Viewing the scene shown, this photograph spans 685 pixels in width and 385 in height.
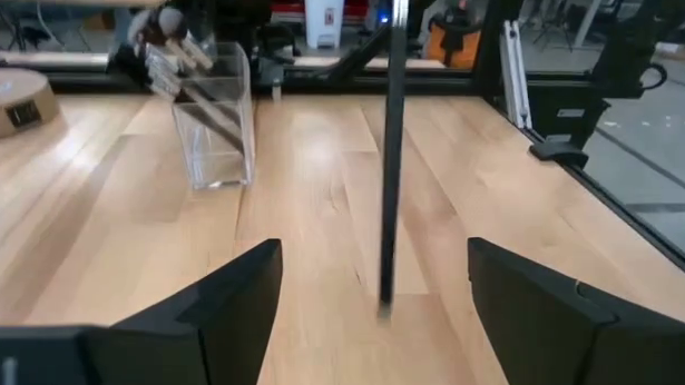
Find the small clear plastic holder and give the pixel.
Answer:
(215, 116)

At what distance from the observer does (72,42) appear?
1.854m

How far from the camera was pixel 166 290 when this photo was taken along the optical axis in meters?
0.229

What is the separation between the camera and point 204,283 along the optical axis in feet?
0.250

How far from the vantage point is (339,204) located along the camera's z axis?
31.3cm

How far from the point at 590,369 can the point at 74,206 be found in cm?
34.7

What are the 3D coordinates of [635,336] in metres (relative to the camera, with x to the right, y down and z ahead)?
(0.044, 0.022, 0.053)

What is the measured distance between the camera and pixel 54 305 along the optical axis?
0.707ft

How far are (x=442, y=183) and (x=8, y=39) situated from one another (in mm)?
2072

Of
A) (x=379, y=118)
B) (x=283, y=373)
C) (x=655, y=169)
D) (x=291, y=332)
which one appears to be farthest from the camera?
(x=655, y=169)

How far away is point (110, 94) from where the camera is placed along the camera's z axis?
0.477m

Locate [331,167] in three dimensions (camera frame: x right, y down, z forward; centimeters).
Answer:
(-1.1, -2.5, 36.0)

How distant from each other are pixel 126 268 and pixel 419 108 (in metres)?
0.395

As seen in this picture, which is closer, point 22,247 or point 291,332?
point 291,332

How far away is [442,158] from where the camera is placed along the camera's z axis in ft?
1.272

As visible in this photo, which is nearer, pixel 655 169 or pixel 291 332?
pixel 291 332

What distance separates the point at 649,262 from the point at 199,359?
0.343 metres

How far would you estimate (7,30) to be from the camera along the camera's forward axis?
1.570 metres
